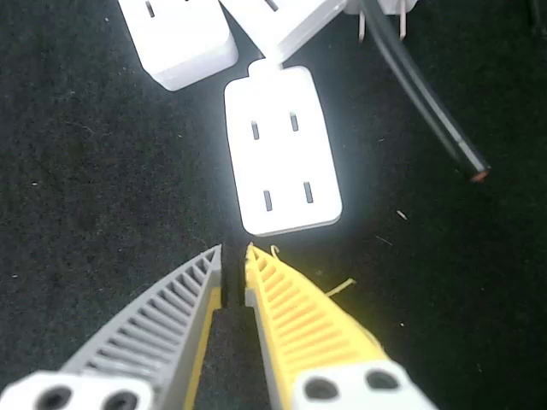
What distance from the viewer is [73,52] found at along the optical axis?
0.563 feet

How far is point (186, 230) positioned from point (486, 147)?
0.385ft

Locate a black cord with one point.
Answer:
[424, 97]

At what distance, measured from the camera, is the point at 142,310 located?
96 millimetres

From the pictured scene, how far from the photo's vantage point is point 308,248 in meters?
0.149

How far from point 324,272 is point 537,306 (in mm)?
74

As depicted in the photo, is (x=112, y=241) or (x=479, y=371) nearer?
(x=479, y=371)

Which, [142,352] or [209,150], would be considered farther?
[209,150]

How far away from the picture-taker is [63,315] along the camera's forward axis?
0.161 m

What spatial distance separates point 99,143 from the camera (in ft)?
0.541

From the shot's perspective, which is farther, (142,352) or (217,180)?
(217,180)

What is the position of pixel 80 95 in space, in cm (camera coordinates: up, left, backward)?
(4.4, 7.9, -16.9)

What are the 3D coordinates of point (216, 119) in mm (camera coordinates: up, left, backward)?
(32, 19, -159)

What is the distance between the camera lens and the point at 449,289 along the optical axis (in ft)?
0.460

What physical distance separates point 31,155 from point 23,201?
0.066 ft

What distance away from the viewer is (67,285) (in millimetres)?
161

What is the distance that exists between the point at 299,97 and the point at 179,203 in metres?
0.063

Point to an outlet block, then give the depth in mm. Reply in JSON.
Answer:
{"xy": [282, 149], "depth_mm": 140}

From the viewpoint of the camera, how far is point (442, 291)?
14.1 centimetres
